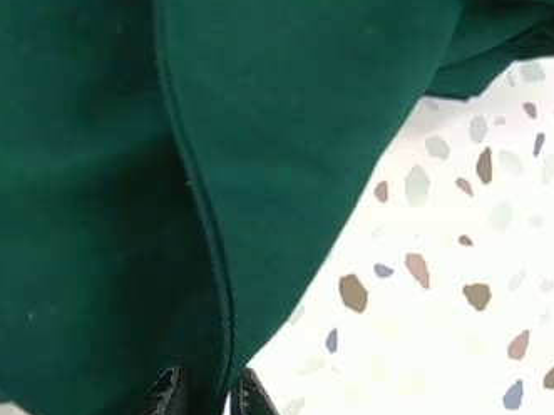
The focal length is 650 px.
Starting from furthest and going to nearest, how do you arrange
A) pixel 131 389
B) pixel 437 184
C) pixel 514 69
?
pixel 514 69, pixel 437 184, pixel 131 389

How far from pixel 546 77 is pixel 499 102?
0.148ft

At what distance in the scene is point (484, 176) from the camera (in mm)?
350

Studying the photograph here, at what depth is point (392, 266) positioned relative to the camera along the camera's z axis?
31.0cm

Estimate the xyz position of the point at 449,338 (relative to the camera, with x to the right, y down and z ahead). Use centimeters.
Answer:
(8.5, 6.5, 32.0)

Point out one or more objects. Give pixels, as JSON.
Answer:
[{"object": "cloth", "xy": [39, 111]}]

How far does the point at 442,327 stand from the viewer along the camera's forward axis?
0.320m

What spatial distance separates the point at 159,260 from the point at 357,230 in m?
0.138

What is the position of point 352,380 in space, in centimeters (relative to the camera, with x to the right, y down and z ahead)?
(3.4, 7.8, 28.9)

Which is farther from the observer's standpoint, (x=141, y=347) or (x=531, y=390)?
(x=531, y=390)

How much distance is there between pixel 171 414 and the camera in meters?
0.109

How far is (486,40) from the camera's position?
0.251 metres

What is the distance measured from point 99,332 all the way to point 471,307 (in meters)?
0.214

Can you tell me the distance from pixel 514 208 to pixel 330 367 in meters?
0.146

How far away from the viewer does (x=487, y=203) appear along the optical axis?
0.349 m

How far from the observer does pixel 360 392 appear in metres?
0.290

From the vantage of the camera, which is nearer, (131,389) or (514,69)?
(131,389)

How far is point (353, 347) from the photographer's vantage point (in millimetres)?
292
